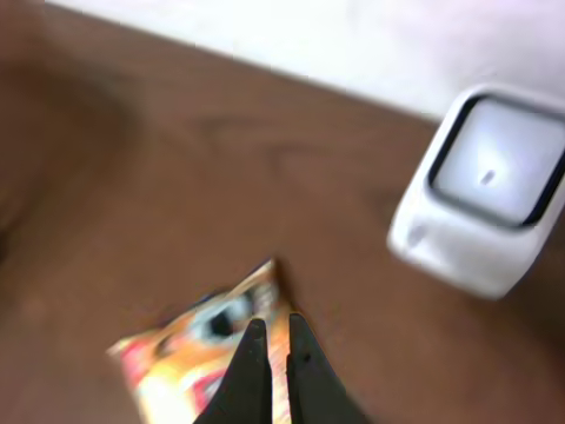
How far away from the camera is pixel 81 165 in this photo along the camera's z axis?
41.2 centimetres

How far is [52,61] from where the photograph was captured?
51.1 centimetres

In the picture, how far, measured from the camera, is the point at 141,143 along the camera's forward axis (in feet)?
1.348

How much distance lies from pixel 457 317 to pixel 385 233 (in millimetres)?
81

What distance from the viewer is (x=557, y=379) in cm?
25.7

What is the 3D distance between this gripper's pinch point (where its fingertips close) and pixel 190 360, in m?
0.184

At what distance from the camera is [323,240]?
0.325 m

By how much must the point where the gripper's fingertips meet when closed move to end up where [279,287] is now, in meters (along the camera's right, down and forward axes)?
(0.001, 0.027, 0.218)

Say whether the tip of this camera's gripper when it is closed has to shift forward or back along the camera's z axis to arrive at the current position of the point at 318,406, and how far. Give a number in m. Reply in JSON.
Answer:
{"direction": "back", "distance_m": 0.039}

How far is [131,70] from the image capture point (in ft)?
1.550

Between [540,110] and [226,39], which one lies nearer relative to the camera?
[540,110]

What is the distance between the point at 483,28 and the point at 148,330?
335 mm

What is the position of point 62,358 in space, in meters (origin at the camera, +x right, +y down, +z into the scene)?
(-0.186, 0.124, 0.315)

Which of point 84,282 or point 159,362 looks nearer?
point 159,362

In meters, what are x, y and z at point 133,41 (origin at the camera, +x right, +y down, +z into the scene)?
(-0.199, -0.228, 0.500)

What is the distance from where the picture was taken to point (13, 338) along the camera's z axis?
330 millimetres

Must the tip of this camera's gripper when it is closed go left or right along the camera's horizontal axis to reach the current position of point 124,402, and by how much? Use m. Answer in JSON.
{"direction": "left", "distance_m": 0.120}

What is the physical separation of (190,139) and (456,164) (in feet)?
0.857

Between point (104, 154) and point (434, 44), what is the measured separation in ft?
1.116

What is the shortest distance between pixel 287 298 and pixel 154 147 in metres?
0.220

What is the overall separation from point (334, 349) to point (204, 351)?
0.097 metres

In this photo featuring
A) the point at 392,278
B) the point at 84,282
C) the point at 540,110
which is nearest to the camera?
the point at 540,110

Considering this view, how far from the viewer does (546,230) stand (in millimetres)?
232

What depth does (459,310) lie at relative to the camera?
0.285 m

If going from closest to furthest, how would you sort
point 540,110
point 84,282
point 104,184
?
point 540,110, point 84,282, point 104,184

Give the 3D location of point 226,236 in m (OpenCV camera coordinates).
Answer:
(-0.051, 0.022, 0.342)
